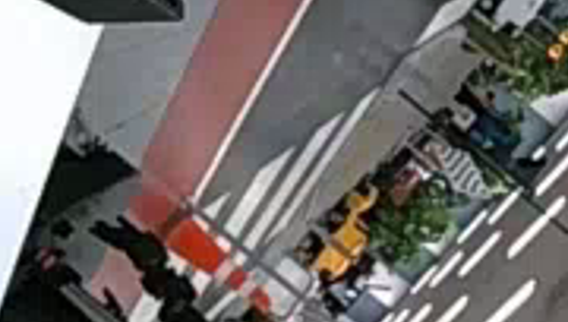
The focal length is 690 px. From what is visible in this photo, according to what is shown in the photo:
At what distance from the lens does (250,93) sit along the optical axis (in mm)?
3920

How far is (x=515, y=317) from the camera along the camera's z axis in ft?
21.699

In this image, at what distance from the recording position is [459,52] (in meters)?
9.129

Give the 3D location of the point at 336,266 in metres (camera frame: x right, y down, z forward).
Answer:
(0.815, 1.626, 10.502)

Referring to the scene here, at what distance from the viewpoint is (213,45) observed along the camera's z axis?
10.399 ft

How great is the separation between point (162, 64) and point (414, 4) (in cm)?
352.3

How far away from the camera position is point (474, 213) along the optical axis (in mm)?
10815

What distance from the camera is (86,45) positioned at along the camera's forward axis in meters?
0.618

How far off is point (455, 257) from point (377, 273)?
1.309 m

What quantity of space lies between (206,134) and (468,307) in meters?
5.928

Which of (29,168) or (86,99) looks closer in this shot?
(29,168)

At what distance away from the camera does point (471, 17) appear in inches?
344.99

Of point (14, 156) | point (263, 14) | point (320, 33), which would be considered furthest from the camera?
point (320, 33)

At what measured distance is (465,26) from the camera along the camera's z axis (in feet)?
28.423

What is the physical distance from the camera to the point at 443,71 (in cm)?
919.9

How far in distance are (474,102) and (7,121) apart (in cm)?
1152.0

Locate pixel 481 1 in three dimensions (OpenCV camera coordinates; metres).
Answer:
(2.577, -2.102, 8.800)

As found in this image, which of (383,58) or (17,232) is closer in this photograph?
(17,232)

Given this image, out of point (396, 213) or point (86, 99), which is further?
point (396, 213)

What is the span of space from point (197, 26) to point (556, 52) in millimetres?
7325

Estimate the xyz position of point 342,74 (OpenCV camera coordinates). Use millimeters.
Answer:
(466, -665, 5353)

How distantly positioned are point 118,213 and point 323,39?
2360mm

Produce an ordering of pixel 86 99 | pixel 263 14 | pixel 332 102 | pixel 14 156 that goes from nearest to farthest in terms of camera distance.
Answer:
pixel 14 156 < pixel 86 99 < pixel 263 14 < pixel 332 102
